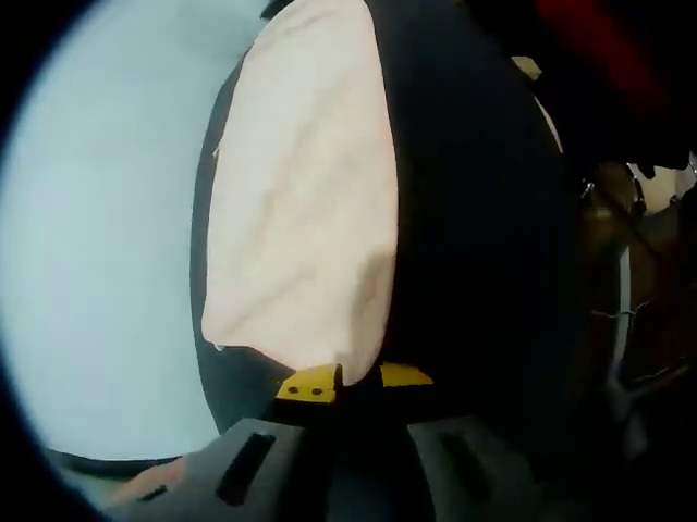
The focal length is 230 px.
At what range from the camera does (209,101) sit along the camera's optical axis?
0.522 metres

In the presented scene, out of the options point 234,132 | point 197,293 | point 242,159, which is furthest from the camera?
point 197,293

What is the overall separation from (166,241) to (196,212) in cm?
13.4

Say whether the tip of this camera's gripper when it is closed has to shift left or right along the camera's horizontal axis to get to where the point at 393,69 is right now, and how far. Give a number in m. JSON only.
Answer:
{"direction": "right", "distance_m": 0.029}

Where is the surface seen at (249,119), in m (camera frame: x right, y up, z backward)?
(-0.150, 0.204, -0.259)

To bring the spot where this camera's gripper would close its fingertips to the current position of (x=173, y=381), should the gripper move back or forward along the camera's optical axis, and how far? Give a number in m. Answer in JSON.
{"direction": "forward", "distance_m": 0.302}

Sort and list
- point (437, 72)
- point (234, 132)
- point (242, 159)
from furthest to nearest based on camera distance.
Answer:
point (234, 132) > point (242, 159) > point (437, 72)

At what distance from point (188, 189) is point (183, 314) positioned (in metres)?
0.351

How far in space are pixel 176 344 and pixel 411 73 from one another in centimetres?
71.7

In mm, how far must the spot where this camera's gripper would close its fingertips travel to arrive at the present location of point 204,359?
483

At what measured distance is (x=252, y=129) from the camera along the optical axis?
24.6 centimetres

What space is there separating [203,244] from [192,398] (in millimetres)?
471

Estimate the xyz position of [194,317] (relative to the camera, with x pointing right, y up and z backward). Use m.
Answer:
(-0.395, -0.136, -0.457)

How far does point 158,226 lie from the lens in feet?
1.454

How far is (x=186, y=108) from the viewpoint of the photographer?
462 mm

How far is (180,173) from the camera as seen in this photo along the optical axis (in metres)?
0.486

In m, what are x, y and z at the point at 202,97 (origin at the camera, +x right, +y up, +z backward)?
(-0.513, 0.553, -0.496)

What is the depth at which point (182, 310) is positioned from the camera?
1.602 feet

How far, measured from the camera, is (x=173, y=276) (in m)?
0.477

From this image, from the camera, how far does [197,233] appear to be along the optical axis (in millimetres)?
428

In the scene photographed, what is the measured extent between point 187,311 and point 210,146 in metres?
0.437

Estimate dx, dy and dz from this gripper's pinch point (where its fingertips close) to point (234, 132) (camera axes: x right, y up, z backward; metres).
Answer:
(-0.192, 0.260, -0.169)

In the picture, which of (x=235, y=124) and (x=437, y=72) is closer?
(x=437, y=72)

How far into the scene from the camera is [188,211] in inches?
20.25

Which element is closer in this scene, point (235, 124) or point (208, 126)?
point (235, 124)

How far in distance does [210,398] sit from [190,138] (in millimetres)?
743

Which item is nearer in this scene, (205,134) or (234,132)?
(234,132)
